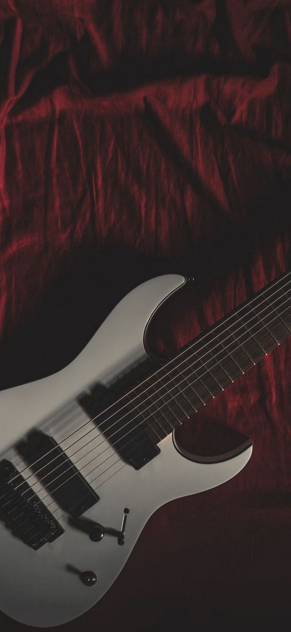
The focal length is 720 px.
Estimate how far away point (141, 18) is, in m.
0.88
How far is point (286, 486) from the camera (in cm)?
90.5
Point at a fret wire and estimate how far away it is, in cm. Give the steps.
Location: (145, 420)
Edges: (133, 390), (160, 440)
Apparent size = √((160 - 133)² + (440 - 390)²) = 57 px
Real size ≈ 6.0 cm
Depth = focal length × real size / apparent size = 720 × 6.0 / 57 = 75.8 cm
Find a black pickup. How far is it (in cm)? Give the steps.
Location: (57, 473)
Edges: (26, 436), (86, 509)
Apparent size = √((86 - 26)² + (509 - 436)²) = 94 px
Real size ≈ 10.0 cm
Depth = focal length × real size / apparent size = 720 × 10.0 / 94 = 76.6 cm
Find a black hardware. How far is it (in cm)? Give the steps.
Location: (121, 436)
Edges: (91, 390), (150, 460)
Apparent size = √((150 - 91)² + (460 - 390)²) = 92 px
Real size ≈ 9.8 cm
Depth = focal length × real size / apparent size = 720 × 9.8 / 92 = 76.7 cm
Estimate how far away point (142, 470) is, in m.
0.78
